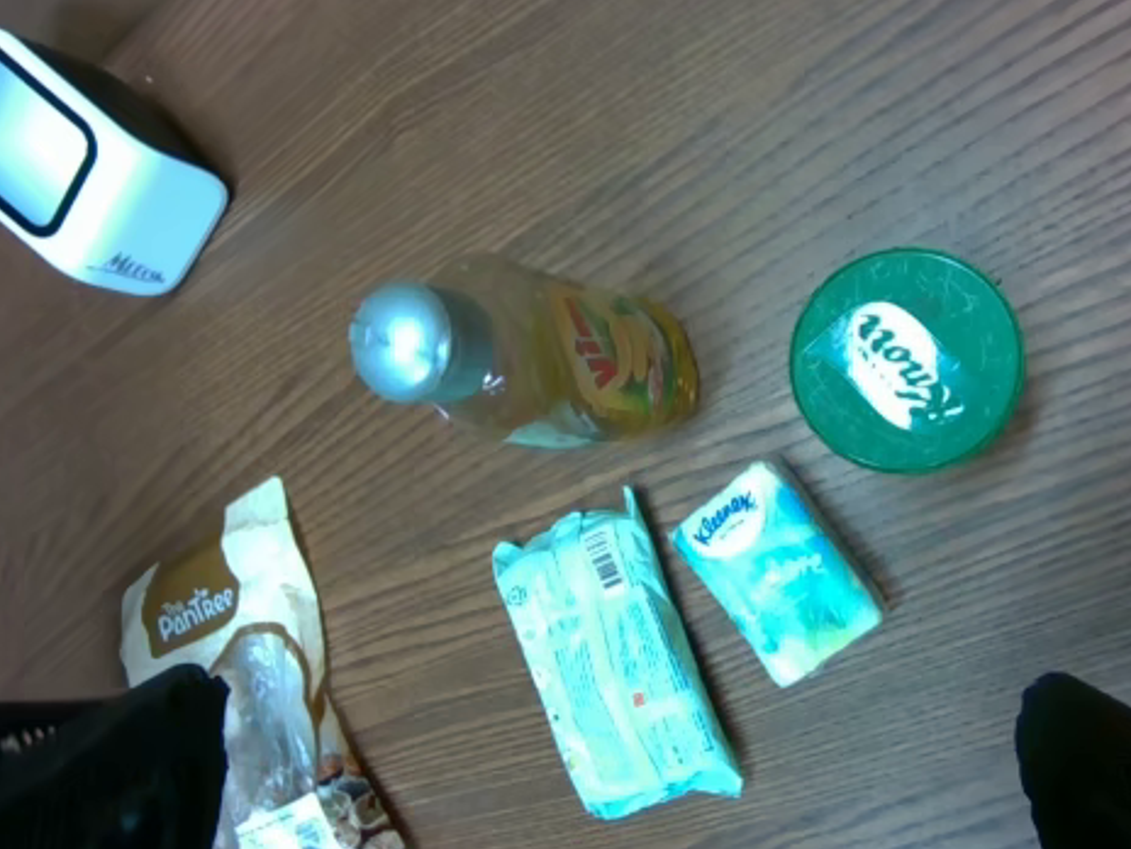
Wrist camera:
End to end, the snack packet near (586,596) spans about 4.9 inches.
